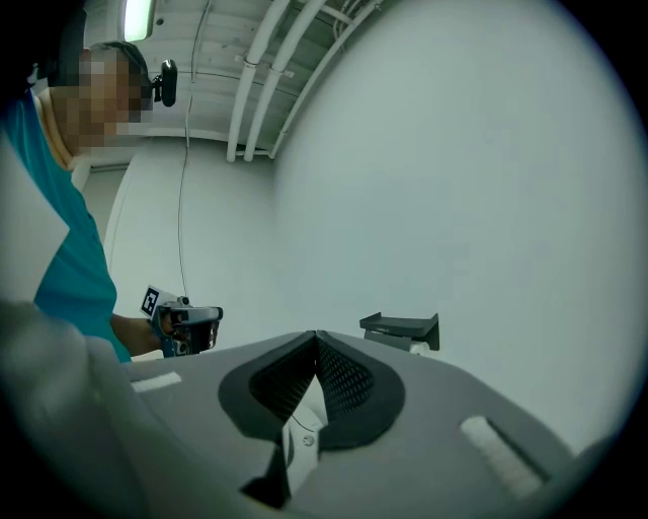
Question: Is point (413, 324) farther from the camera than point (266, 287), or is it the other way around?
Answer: Point (266, 287)

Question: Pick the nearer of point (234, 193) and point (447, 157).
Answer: Point (447, 157)

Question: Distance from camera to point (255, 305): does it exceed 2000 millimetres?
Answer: Nope

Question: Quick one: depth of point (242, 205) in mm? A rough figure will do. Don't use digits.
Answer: One thousand two hundred sixty-eight millimetres

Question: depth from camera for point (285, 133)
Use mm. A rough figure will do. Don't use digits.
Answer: One thousand one hundred five millimetres

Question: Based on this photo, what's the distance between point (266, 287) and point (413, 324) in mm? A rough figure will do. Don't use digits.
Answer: One thousand one hundred thirty-one millimetres

